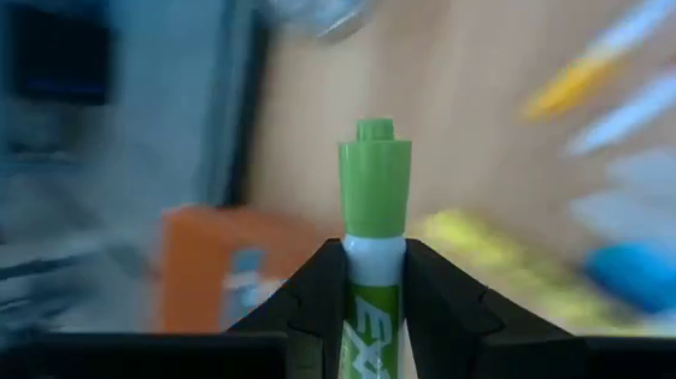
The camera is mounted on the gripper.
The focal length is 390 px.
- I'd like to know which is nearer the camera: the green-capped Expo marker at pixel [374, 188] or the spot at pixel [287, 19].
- I'd say the green-capped Expo marker at pixel [374, 188].
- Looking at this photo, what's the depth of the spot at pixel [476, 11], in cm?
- The spot at pixel [476, 11] sits about 21.6 cm away.
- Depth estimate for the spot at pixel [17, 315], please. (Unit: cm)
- Approximately 262.5 cm.
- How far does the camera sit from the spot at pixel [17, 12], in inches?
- Close to 80.9 in.
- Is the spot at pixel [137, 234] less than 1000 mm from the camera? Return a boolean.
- False
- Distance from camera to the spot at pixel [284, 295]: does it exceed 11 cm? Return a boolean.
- False
